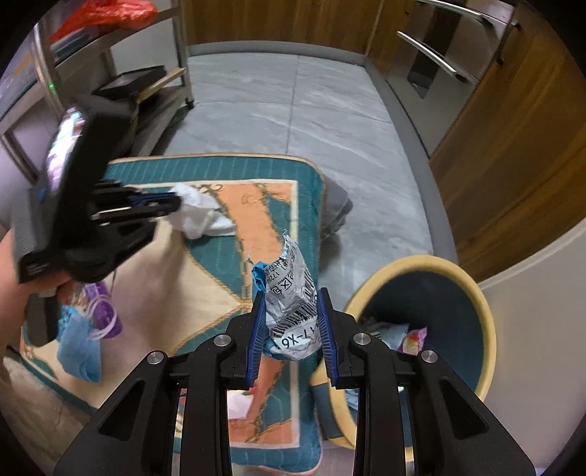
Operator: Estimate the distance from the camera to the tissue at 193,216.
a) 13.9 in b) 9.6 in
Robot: b
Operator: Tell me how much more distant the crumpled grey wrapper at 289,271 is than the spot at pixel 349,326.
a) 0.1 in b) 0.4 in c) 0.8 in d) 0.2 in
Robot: c
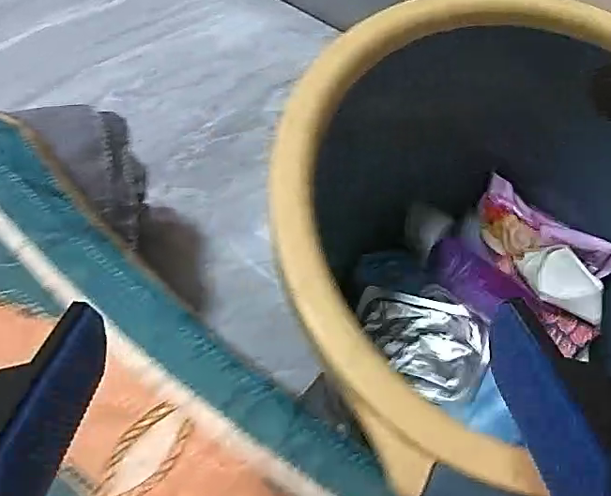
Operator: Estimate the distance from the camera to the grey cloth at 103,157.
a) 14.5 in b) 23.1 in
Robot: a
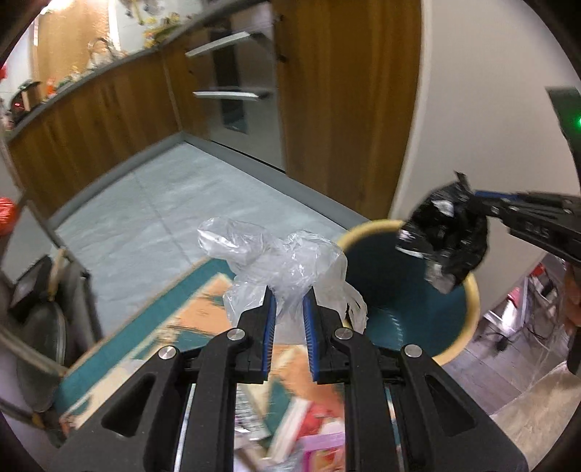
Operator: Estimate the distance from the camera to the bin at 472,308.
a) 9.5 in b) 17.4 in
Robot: a
